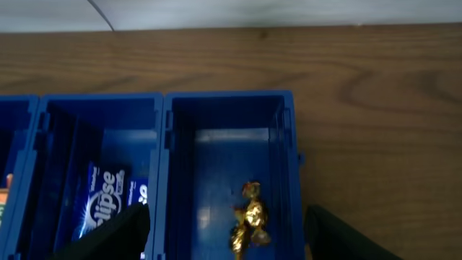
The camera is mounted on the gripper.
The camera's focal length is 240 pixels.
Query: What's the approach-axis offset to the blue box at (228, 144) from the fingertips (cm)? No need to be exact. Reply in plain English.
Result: To be level with the blue box at (228, 144), the gripper must still advance 14 centimetres.
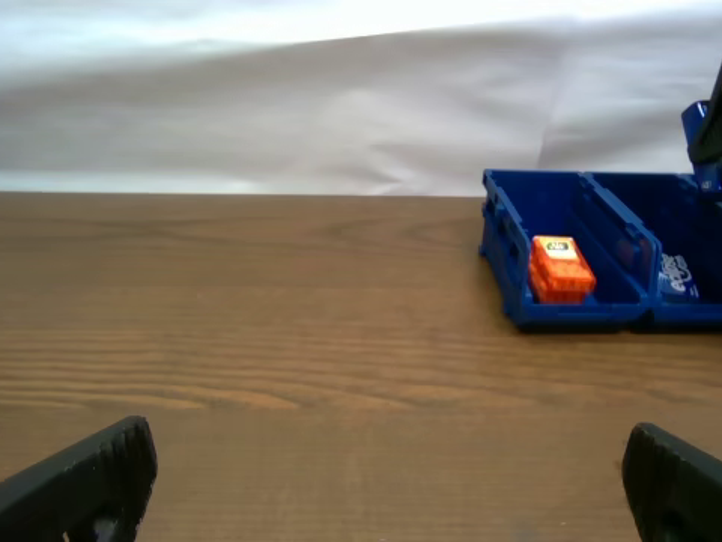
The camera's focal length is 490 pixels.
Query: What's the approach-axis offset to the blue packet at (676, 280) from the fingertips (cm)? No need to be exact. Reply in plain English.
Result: To be level with the blue packet at (676, 280), the gripper must still advance 33 centimetres.
